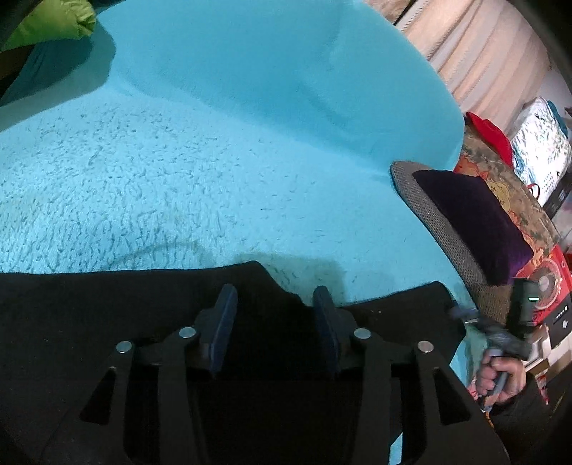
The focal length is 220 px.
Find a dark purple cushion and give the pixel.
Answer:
(474, 214)

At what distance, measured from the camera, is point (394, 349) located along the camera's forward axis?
65 mm

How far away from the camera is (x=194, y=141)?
0.827 feet

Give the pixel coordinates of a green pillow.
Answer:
[54,21]

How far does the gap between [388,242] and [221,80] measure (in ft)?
1.418

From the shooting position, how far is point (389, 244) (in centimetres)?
31.5

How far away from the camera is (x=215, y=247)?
154 millimetres

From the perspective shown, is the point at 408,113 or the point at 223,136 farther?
the point at 408,113

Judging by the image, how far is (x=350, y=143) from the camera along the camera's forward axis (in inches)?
20.89

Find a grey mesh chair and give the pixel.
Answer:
[439, 221]

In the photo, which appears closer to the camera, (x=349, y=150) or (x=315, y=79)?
(x=315, y=79)

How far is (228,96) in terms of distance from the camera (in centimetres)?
37.9

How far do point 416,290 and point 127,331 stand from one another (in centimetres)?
30.3

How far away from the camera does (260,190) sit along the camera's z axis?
23.7cm

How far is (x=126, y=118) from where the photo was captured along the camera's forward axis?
22.2 centimetres

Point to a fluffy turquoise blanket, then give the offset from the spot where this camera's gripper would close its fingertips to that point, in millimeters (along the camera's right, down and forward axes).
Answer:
(178, 160), offset (-101, -112, 75)

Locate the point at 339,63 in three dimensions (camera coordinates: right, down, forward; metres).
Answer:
(0.151, -0.405, 0.388)

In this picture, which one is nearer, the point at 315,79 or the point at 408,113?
the point at 315,79

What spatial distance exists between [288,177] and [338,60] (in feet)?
1.201

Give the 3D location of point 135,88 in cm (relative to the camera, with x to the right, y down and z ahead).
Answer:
(-27.6, -28.9, 29.6)

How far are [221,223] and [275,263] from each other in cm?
5.4
